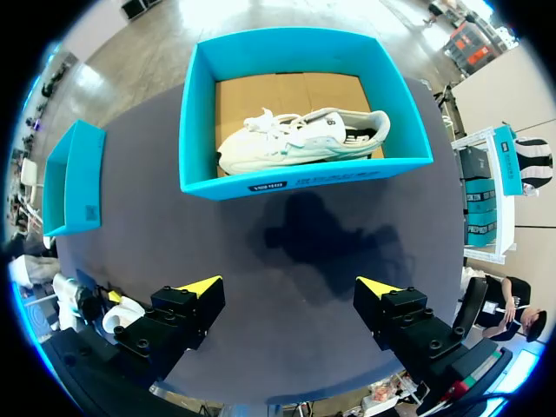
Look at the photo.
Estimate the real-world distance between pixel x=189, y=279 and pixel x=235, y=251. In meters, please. The distance is about 0.128 m.
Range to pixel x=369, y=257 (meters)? 0.354 m.
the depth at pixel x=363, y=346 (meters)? 0.354 m or so.
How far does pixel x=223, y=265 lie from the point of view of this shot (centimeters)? The camera is 33.5 cm from pixel x=223, y=265.
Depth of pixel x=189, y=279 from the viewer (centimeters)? Its depth is about 33.0 cm.
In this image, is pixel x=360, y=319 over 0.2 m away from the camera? yep
